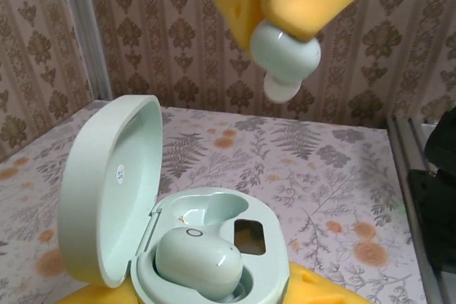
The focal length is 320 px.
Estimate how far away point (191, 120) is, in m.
0.721
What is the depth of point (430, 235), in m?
0.401
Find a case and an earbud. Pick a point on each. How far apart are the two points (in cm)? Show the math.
Case: at (112, 223), depth ≈ 8.4 cm
Earbud: at (194, 258), depth ≈ 7.1 cm
Gap across the image ≈ 2.3 cm
Depth gap = 8.4 - 7.1 = 1.3 cm
Straight-line distance = √(gap across the image² + depth gap²) = √(2.3² + 1.3²) = 2.6 cm
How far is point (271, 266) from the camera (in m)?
0.076
